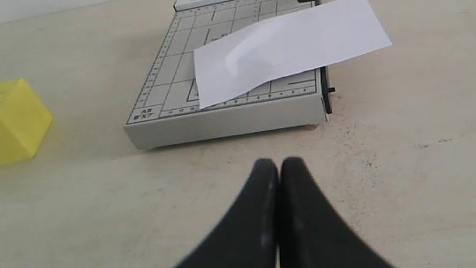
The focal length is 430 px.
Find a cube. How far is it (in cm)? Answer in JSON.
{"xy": [26, 119], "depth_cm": 44.7}
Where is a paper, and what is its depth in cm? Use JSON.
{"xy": [336, 31], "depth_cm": 39.6}
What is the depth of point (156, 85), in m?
0.423
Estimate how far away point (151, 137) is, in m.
0.393
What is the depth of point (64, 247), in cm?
34.6
